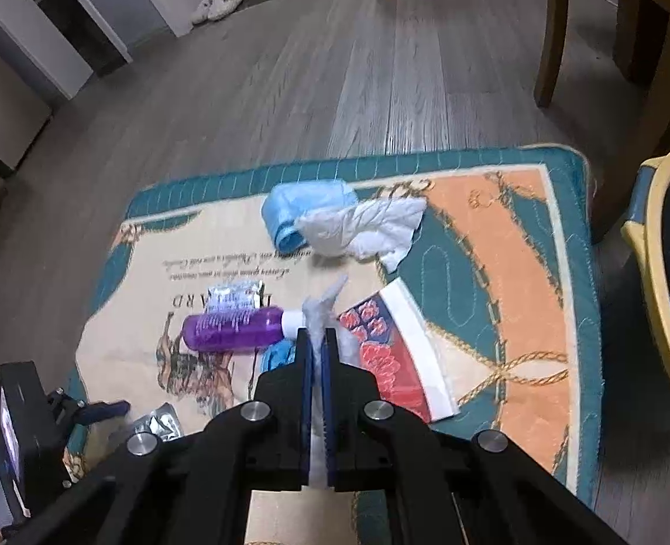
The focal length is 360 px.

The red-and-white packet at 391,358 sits 23 centimetres from the camera.
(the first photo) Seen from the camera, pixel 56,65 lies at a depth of 162 centimetres.
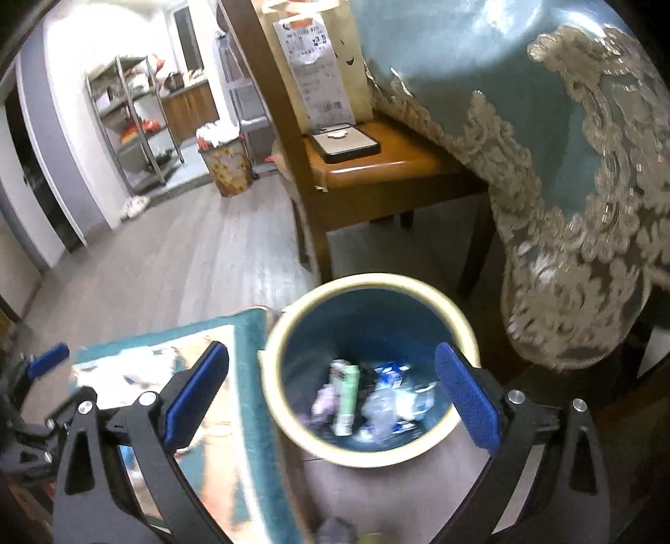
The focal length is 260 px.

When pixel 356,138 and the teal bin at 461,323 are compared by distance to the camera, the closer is the teal bin at 461,323.
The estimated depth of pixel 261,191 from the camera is 121 centimetres.
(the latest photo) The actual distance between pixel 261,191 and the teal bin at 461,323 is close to 115 centimetres.
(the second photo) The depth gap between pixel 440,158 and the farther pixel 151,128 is 116 centimetres.
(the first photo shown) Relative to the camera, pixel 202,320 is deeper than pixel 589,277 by 6 centimetres.
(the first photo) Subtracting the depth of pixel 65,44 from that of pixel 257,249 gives -130 centimetres.
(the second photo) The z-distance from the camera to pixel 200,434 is 26 centimetres.
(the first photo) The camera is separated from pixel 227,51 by 108 centimetres.
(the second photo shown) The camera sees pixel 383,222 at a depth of 89 centimetres.
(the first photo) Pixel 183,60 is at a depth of 120 centimetres.
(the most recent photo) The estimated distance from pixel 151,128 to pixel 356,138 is 211 centimetres.
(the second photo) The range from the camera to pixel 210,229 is 105 centimetres.
